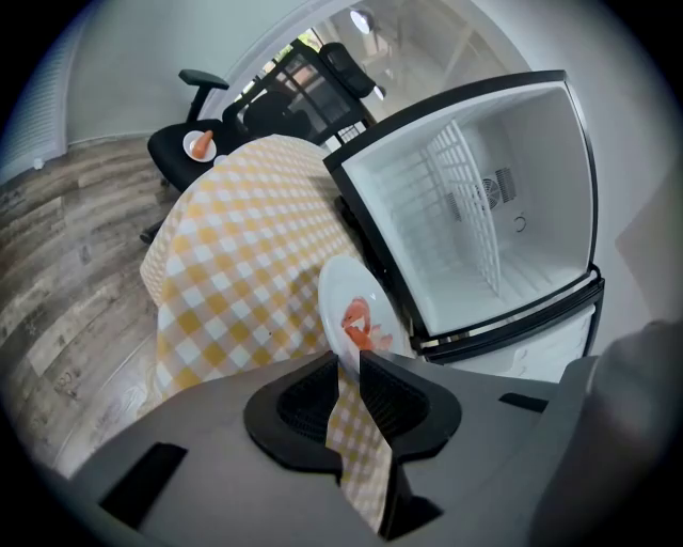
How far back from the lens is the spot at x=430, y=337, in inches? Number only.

12.6

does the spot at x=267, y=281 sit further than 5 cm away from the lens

Yes

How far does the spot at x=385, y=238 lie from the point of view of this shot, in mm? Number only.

242

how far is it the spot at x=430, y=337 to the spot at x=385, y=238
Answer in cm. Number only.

24.8

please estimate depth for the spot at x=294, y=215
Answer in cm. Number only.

17.1

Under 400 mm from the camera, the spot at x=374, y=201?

Yes

